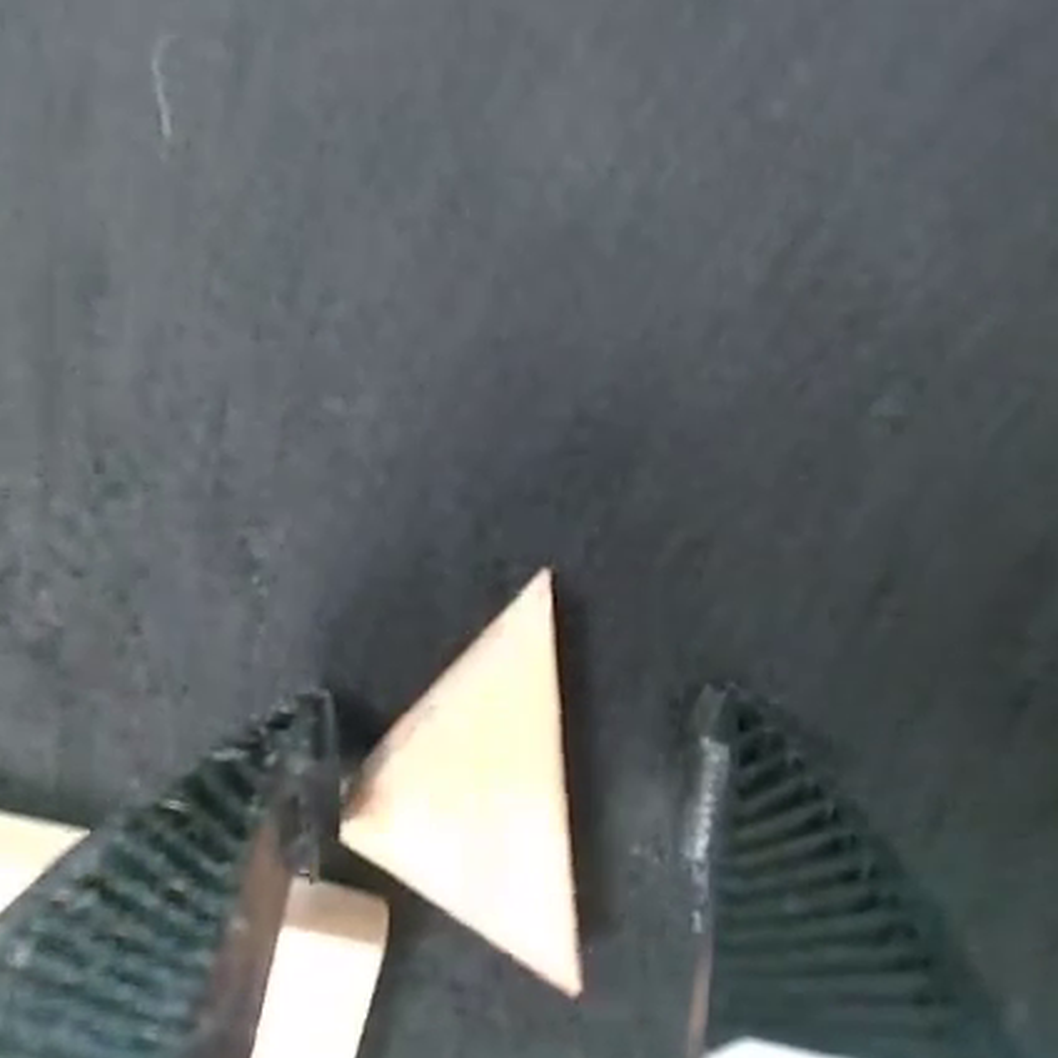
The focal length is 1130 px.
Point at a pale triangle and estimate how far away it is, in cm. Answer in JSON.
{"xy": [492, 782], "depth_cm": 12.0}
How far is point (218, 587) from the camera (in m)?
0.119
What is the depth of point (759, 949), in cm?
8.9
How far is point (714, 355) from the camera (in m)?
0.105
